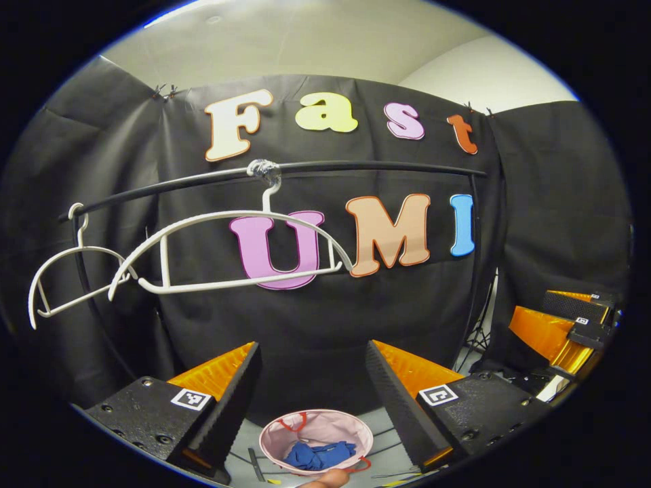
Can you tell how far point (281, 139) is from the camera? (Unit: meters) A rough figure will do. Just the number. 0.62
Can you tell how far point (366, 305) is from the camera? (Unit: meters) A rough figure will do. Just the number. 0.70
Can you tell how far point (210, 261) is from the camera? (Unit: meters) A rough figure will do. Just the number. 0.62
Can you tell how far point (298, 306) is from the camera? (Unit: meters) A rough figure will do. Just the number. 0.66
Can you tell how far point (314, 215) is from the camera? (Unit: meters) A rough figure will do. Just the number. 0.65
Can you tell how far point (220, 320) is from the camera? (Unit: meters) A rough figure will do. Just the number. 0.63
